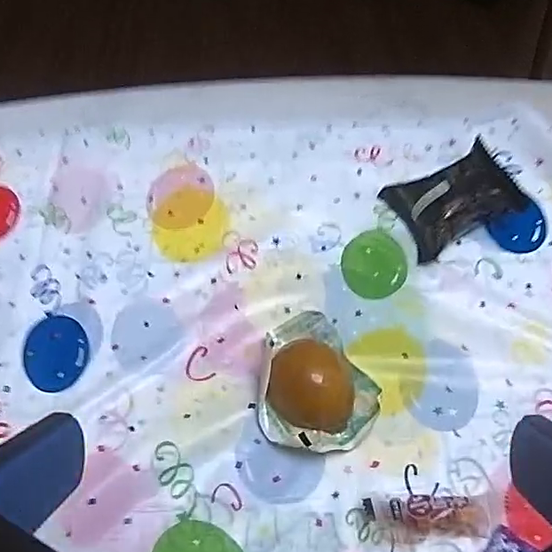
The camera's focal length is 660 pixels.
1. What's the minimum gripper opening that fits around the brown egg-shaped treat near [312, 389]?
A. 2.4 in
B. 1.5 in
B.
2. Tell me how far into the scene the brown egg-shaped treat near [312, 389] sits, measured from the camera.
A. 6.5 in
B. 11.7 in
B.
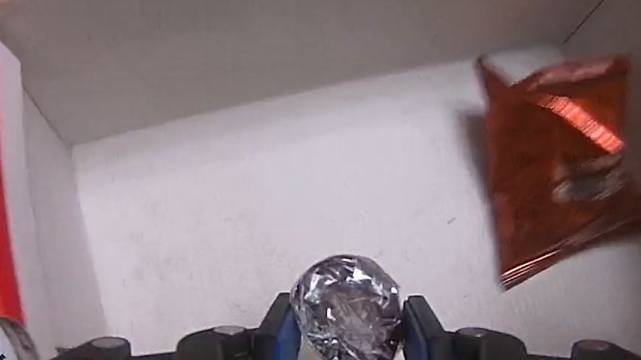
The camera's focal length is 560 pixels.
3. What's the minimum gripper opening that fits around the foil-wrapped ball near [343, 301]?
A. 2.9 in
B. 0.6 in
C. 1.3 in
C.
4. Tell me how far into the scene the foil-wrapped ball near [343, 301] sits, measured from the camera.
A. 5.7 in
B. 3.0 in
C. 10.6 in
A.
